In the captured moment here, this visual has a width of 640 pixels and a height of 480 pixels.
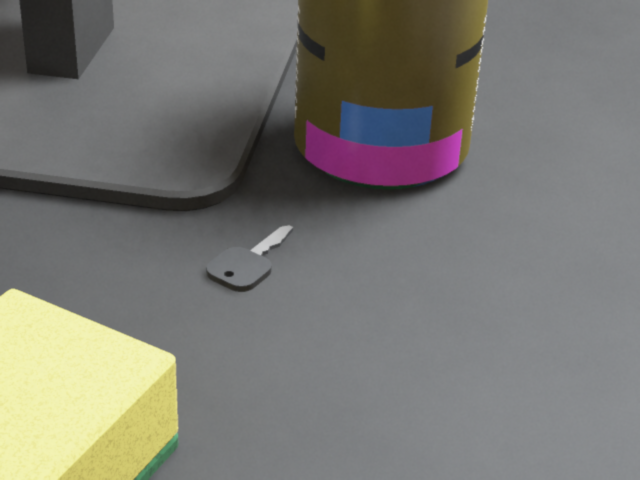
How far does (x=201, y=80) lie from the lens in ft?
1.947

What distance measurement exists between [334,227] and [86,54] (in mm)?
162

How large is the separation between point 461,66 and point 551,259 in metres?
0.086

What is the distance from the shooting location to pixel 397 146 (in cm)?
52.3

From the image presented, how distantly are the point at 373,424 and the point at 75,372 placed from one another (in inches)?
4.10

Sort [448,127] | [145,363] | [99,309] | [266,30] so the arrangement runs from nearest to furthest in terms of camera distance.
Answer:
[145,363], [99,309], [448,127], [266,30]

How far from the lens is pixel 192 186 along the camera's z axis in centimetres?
52.1

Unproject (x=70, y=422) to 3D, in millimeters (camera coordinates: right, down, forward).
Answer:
(-72, 53, 365)

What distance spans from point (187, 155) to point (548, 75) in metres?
0.199

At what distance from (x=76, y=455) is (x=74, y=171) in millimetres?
195

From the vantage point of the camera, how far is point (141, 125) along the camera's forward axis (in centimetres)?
55.8

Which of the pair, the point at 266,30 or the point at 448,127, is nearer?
the point at 448,127

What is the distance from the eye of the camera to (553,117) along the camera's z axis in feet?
1.961

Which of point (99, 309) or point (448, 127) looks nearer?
point (99, 309)

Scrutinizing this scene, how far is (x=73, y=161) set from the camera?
1.747 ft

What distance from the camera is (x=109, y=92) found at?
581 mm

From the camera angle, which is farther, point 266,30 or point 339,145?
point 266,30

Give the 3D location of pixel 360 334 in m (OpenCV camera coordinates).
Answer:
(0.015, 0.035, 0.464)

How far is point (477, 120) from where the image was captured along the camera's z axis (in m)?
0.593

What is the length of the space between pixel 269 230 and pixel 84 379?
151mm

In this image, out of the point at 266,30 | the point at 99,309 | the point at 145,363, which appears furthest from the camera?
the point at 266,30

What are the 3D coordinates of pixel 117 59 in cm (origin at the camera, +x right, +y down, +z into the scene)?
(-9.7, -8.7, 60.7)

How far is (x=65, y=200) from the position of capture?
527mm
